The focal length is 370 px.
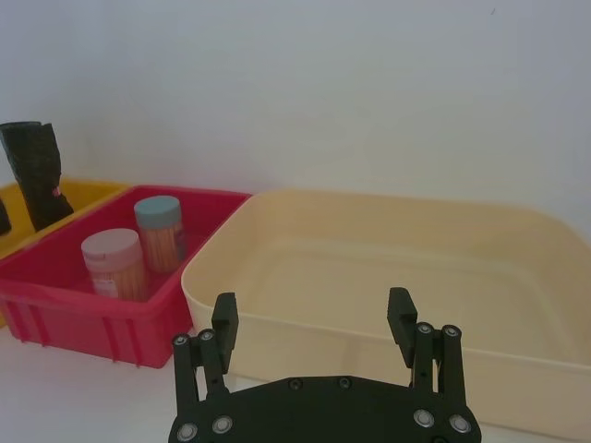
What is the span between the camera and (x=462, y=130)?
1.337ft

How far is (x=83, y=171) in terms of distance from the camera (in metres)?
0.54

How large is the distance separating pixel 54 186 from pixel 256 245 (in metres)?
0.27

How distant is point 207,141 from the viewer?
0.48 m

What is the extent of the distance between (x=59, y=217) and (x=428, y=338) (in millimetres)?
490

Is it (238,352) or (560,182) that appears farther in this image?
(560,182)

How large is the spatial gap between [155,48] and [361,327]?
405 mm

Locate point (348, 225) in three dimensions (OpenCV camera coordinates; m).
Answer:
(0.068, 0.006, 0.472)

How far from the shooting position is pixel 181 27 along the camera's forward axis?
42.9 centimetres

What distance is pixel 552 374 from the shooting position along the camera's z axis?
0.22 m

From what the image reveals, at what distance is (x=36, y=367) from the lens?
311mm

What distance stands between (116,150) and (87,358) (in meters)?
0.30

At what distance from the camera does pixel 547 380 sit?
22.2 centimetres

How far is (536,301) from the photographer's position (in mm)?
387

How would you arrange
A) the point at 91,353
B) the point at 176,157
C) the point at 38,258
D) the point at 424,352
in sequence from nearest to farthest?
the point at 424,352, the point at 91,353, the point at 38,258, the point at 176,157

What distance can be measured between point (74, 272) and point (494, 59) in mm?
508

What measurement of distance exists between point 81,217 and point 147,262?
0.294ft

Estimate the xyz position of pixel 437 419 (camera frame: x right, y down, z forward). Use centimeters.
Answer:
(3.9, 5.5, 9.9)

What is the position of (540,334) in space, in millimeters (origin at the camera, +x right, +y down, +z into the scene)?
(235, 109, 347)

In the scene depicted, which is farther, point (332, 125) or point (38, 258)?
point (332, 125)

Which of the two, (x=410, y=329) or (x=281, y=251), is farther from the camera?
(x=281, y=251)

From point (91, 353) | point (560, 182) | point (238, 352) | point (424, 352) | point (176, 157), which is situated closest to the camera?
point (424, 352)

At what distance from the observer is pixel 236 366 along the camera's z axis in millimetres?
286
